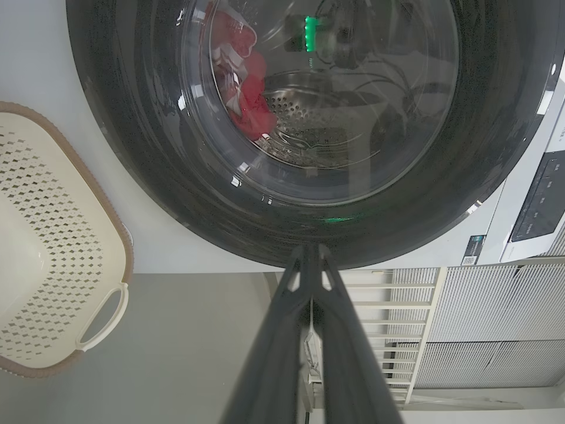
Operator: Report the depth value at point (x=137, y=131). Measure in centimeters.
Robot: about 34.6 cm
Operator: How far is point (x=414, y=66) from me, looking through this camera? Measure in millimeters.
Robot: about 309 mm
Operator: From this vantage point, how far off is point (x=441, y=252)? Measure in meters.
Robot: about 0.437 m
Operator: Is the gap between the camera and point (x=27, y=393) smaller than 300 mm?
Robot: no
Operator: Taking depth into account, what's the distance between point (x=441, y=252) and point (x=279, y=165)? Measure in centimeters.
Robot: about 29.0 cm
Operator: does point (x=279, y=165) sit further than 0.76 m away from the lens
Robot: no
